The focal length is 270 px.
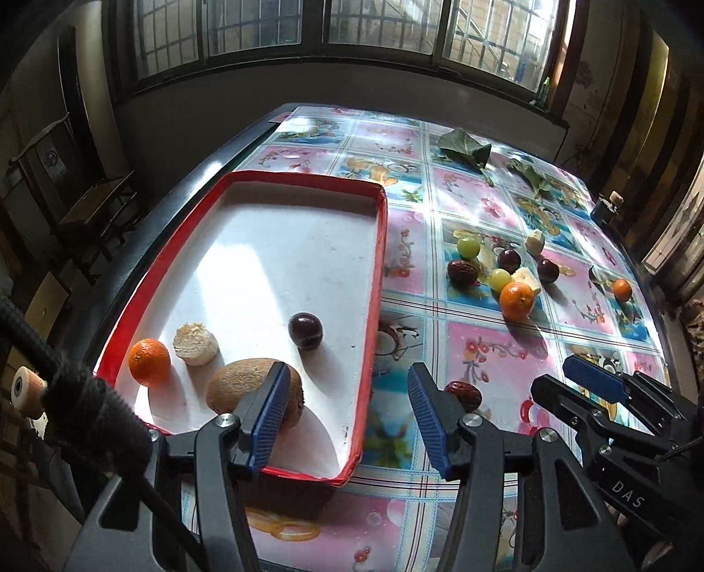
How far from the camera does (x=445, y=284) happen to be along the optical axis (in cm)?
25.3

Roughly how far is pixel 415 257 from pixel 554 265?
6.92 inches

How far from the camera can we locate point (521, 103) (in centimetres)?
87.9

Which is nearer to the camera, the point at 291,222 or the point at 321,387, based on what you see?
the point at 321,387

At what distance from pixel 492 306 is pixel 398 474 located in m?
0.178

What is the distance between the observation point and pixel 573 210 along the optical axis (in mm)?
411

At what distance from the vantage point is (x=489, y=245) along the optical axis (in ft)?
0.961

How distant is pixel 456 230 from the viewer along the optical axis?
30.2 cm

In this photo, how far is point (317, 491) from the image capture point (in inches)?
5.53

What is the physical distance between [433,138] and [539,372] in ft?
1.581

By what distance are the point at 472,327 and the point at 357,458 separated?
15.5 centimetres

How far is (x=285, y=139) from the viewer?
43.7cm

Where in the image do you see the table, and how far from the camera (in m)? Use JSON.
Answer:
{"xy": [493, 365], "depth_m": 0.203}

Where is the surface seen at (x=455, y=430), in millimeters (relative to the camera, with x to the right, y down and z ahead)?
(33, 41, 73)

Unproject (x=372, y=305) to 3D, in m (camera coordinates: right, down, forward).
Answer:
(0.018, 0.006, 0.203)

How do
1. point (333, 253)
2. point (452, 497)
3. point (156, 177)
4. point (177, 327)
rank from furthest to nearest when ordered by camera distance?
point (156, 177)
point (333, 253)
point (177, 327)
point (452, 497)

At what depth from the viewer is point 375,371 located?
0.196m

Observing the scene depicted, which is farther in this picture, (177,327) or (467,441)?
(177,327)
